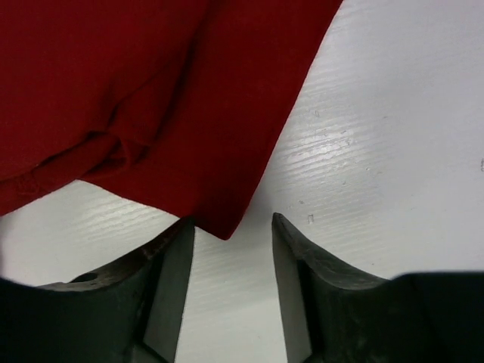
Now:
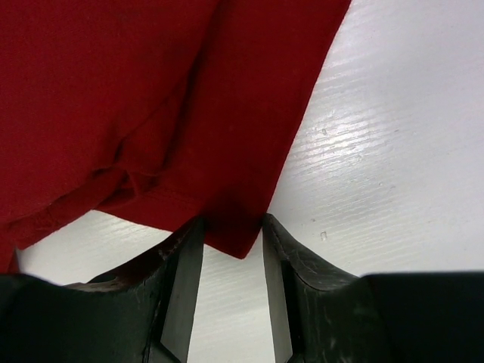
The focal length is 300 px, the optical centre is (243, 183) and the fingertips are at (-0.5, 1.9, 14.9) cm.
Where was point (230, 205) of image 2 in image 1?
[220, 182]
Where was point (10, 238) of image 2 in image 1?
out of view
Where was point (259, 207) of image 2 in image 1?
[247, 187]
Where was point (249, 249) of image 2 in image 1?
[236, 229]
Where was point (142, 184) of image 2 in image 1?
[133, 154]
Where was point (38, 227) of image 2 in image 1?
[21, 191]
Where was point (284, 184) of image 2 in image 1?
[274, 165]
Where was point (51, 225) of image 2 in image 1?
[34, 191]
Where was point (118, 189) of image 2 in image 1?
[107, 158]
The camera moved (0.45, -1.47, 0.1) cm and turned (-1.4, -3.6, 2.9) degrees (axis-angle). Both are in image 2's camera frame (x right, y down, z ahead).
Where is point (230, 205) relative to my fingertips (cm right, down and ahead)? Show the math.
Match in image 1: (220, 182)
Lens distortion: small
With the camera's turn undone = (220, 182) rotated by (1.4, 3.6, -2.9) degrees = (239, 175)
Disparity in y = 175 - 205 = -30 px
Pixels from centre = 175 - 183 = -8 px
Depth = (focal length * move down - pixels from centre * move ahead) / disparity = (300 * (-1.47) - (-8) * 0.1) / (-30) = (-441 - (-0.8)) / (-30) = -440.2 / (-30) = 14.7 cm
Right of the camera = (x - centre x) * depth / focal length = (230 - 243) * 14.7 / 300 = -0.6 cm
Down from the camera = (y - centre y) * depth / focal length = (205 - 183) * 14.7 / 300 = 1.1 cm
Offset = (right, down, depth) - fingertips = (-0.6, 1.1, 14.7) - (-0.5, 1.9, 14.9) = (-0.1, -0.8, -0.2) cm
Would closing now pinch that exact spot? maybe
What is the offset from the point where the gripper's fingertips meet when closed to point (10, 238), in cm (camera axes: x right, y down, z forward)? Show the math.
Match in image 1: out of view, so can't triangulate
Depth by eye ~ 13.1 cm
Right of the camera = (x - centre x) * depth / focal length = (10 - 243) * 13.1 / 300 = -10.2 cm
Down from the camera = (y - centre y) * depth / focal length = (238 - 183) * 13.1 / 300 = 2.4 cm
Offset = (right, down, depth) - fingertips = (-10.2, 2.4, 13.1) - (-0.5, 1.9, 14.9) = (-9.7, 0.5, -1.8) cm
Would closing now pinch that exact spot? no
